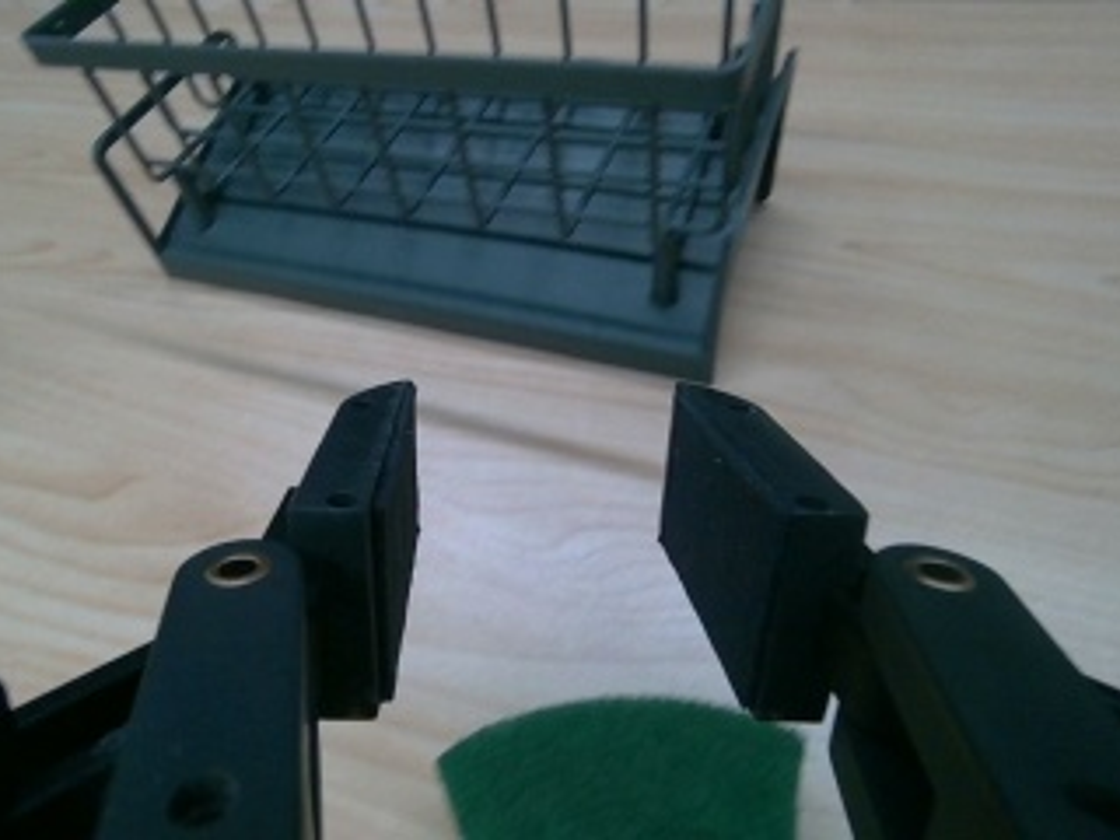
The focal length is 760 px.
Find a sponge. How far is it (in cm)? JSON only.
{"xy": [628, 771], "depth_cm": 15.2}
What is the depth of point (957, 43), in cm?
32.2
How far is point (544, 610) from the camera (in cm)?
20.5
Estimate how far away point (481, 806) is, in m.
0.15
